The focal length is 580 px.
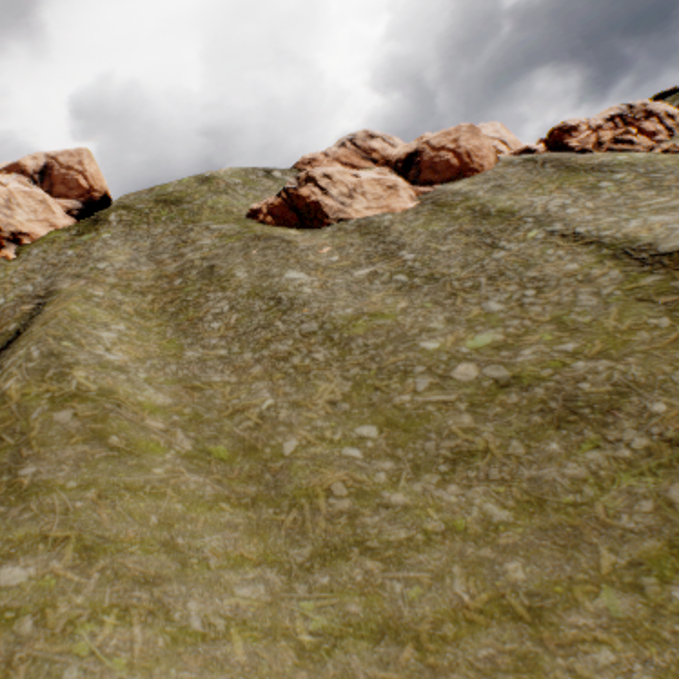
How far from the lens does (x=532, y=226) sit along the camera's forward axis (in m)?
40.2

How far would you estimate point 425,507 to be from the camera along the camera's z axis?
878 inches

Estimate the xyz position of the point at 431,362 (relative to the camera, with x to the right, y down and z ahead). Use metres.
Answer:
(4.38, 0.92, 30.24)

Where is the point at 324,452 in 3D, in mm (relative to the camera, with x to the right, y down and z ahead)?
(-810, 4663, 25883)

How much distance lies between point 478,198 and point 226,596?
127 ft

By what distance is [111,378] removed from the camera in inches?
1195

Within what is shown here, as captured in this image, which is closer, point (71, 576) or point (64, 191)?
point (71, 576)

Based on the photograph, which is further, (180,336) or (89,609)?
(180,336)

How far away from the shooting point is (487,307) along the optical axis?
110 ft

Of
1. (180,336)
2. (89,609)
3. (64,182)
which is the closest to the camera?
(89,609)

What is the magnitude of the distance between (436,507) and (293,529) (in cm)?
513

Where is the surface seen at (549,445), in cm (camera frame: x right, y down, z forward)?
(755, 369, 2349)

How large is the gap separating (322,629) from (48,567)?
887 centimetres

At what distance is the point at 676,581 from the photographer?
1778 centimetres

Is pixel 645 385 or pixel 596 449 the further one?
pixel 645 385

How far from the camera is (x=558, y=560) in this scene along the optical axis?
757 inches

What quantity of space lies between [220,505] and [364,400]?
886 cm

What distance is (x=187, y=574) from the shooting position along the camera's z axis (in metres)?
19.3

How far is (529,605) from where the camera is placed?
1806 cm

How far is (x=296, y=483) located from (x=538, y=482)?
8855 millimetres

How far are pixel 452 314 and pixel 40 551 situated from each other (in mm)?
23274

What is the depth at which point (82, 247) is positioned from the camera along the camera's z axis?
59.1 m

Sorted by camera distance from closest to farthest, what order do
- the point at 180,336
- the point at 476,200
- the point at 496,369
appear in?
the point at 496,369
the point at 180,336
the point at 476,200
